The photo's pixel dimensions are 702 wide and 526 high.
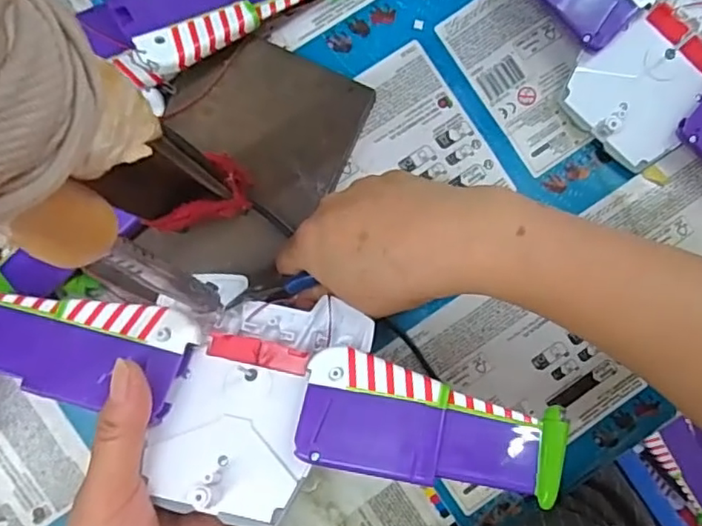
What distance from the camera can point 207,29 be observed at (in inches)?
12.84

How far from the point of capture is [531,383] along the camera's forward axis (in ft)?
1.120

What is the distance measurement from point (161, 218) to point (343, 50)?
147 mm

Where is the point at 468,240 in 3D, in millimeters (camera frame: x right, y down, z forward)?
(50, -9, 247)

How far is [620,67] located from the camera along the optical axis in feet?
1.070

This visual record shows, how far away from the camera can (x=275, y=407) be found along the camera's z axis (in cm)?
28.6

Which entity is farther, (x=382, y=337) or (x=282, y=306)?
(x=382, y=337)

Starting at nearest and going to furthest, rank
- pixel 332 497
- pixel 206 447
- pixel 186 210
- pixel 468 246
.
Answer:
pixel 468 246 → pixel 206 447 → pixel 186 210 → pixel 332 497

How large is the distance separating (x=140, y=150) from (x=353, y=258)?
4.96 inches

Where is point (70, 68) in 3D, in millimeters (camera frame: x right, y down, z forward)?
(-54, -38, 128)

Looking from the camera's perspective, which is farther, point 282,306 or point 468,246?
point 282,306

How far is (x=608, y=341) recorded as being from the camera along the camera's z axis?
0.792ft

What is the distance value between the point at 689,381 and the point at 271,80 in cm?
26.7

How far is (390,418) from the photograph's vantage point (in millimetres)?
268

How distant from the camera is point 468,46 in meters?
0.355

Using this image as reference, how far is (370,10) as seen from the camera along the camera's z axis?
0.362m

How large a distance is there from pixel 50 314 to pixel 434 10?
264 mm

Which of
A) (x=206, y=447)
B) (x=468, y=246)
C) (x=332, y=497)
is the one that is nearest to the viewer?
(x=468, y=246)

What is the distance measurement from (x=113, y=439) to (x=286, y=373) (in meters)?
0.077

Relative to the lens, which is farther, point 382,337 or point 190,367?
point 382,337

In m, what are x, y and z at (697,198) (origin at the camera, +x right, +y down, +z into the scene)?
(0.208, -0.039, 0.334)

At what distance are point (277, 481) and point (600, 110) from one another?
263 millimetres

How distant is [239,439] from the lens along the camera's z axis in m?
0.282
